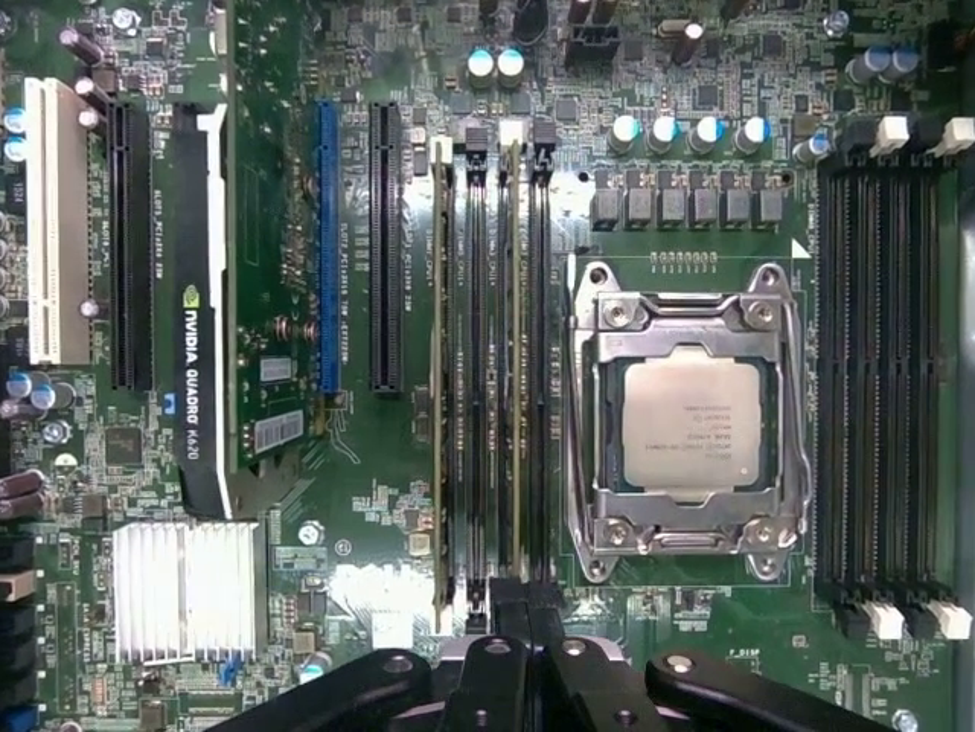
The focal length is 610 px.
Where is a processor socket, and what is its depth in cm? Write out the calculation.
Pixel: (684, 420)
Endpoints: (687, 293), (687, 552)
Size in pixels = 552 - 293 = 259 px
Actual size ~ 8.3 cm
Distance from the camera = focal length * actual size / size in pixels = 610 * 8.3 / 259 = 19.5 cm
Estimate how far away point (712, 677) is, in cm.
10.2
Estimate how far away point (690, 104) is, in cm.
19.4
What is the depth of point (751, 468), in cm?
18.9
